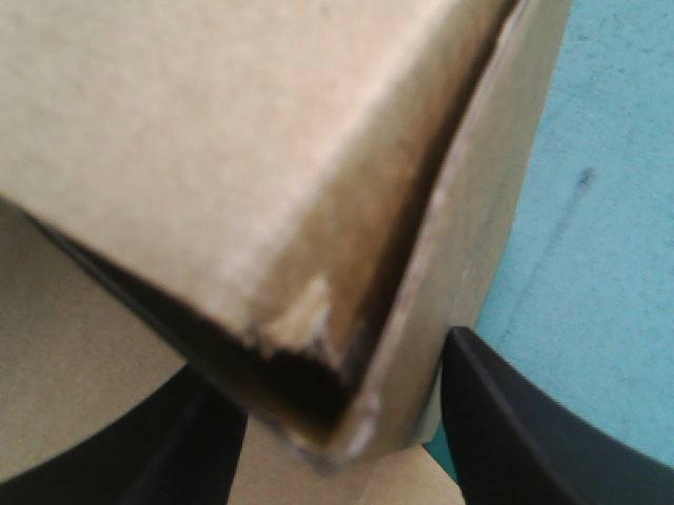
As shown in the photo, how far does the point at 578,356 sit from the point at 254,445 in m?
0.144

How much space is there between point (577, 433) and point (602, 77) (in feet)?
0.747

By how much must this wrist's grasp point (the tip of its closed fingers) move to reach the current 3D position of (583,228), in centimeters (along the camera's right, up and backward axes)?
(11.0, 3.2, -11.2)

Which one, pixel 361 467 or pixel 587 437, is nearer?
pixel 587 437

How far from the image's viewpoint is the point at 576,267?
0.230m

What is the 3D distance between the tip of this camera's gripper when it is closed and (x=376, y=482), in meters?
0.120

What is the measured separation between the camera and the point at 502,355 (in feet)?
0.735

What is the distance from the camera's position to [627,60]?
0.840 ft

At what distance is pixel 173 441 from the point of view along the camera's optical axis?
74 mm

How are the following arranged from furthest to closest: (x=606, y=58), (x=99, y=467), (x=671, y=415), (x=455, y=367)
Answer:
1. (x=606, y=58)
2. (x=671, y=415)
3. (x=455, y=367)
4. (x=99, y=467)

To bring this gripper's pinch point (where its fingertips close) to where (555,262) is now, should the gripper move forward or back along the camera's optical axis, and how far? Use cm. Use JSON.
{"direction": "forward", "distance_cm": 11.0}

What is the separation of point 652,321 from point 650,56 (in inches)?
5.09

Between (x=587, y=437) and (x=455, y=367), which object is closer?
(x=587, y=437)

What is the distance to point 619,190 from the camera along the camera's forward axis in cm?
23.7

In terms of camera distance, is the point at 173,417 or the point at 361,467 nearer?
the point at 173,417

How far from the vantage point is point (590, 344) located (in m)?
0.219

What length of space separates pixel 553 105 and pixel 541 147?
0.023 metres

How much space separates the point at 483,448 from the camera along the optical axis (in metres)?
0.092

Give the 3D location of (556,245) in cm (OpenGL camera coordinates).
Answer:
(9.9, -0.8, -23.5)

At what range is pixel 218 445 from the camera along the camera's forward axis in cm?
9.6

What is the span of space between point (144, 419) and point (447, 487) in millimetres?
168

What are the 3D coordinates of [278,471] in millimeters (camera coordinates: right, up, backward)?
(-25, -105, -225)

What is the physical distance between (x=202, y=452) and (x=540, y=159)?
0.213 m

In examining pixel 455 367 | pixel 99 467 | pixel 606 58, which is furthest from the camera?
pixel 606 58

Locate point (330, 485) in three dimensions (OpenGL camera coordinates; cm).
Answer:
(-0.2, -10.8, -22.0)

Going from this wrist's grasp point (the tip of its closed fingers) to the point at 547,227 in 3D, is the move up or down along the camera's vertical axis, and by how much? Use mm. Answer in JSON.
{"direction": "up", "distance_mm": 32}

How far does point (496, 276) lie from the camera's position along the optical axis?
9.23 inches
